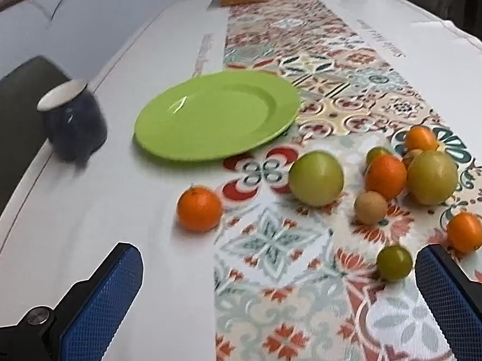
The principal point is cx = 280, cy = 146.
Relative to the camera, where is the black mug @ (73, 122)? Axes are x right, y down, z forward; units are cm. (-24.9, -3.6, 34.7)
